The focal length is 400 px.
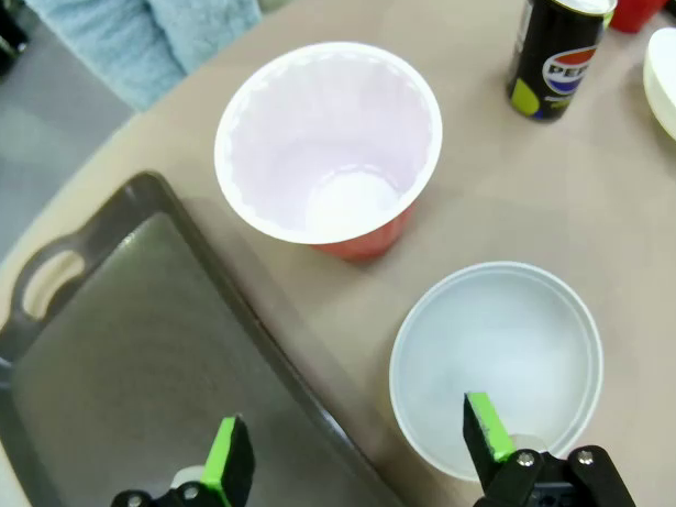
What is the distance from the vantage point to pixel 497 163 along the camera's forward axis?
0.824ft

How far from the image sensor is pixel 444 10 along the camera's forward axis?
0.291 m

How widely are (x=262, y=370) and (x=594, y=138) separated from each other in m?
0.282

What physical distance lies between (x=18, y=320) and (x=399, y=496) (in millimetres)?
323

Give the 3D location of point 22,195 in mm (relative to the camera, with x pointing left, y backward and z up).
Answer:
(1187, -1159, 226)

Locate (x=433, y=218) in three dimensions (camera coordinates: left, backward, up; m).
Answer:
(-0.061, -0.249, 0.023)

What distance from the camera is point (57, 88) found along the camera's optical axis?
1.270 m

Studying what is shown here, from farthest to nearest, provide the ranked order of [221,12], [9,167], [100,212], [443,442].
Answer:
1. [9,167]
2. [221,12]
3. [100,212]
4. [443,442]

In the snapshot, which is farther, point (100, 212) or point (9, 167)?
point (9, 167)

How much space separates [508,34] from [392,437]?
31.5cm

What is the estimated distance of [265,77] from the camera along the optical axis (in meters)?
0.175

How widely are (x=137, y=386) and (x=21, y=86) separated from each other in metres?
1.921

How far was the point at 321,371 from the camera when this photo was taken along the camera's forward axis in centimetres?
23.4

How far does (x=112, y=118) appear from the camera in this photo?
120.0 cm

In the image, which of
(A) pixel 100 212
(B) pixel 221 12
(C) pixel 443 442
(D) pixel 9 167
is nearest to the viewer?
(C) pixel 443 442

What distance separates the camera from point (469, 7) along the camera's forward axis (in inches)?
11.35

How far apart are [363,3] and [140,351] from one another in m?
0.328

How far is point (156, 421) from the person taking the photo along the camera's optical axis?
22.4 cm

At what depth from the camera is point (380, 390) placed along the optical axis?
0.753 feet

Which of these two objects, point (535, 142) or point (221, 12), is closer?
point (535, 142)

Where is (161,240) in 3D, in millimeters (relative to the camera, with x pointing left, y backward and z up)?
(122, -257, 9)

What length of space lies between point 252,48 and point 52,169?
1.315 meters
